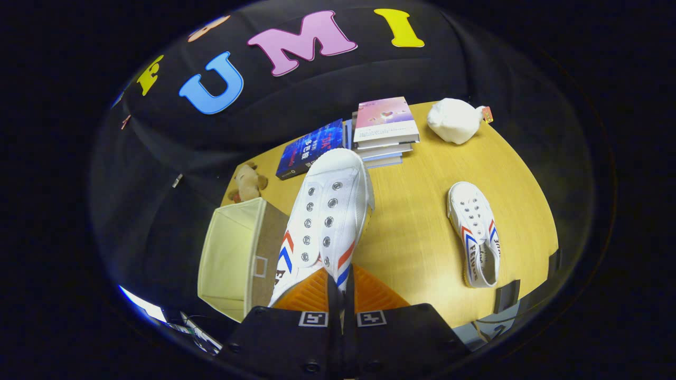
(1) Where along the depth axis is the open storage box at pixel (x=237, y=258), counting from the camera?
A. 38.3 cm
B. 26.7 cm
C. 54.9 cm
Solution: A.
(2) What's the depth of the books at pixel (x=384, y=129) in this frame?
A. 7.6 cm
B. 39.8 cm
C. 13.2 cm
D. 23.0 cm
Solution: B.
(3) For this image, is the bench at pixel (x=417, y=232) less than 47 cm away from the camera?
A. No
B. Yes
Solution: B.
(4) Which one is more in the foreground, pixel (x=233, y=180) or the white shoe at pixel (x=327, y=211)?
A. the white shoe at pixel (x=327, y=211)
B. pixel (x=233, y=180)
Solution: A.
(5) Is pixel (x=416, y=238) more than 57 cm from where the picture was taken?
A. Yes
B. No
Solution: B.
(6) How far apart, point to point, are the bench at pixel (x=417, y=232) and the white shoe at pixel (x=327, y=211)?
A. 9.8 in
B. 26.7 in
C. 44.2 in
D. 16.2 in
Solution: A.
